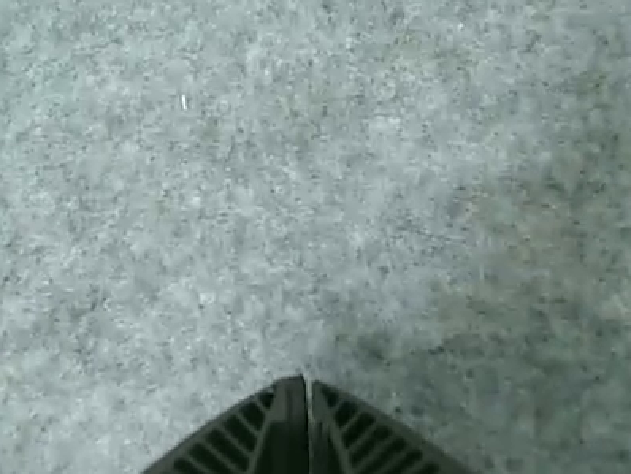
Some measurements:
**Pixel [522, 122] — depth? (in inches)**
About 6.3 in

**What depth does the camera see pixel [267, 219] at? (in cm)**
About 16.3 cm

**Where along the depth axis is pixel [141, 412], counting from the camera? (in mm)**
About 160 mm

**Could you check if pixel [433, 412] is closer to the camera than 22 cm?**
Yes

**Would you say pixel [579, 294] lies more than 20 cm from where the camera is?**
No

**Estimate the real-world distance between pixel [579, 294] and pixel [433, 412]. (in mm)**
About 41 mm

